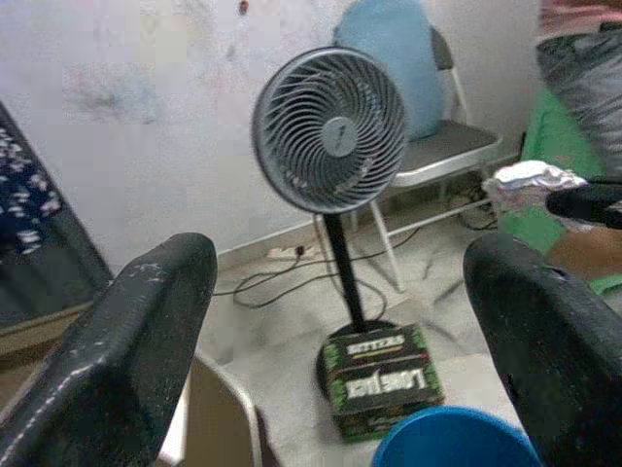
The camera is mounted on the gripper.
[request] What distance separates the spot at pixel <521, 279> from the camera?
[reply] 76 millimetres
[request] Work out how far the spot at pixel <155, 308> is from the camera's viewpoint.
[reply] 65 millimetres
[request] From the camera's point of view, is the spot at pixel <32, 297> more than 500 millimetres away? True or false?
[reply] true
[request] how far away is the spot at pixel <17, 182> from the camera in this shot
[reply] 915 millimetres
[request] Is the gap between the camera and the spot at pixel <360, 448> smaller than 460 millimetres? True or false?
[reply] false
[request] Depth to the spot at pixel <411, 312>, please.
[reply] 1154 millimetres
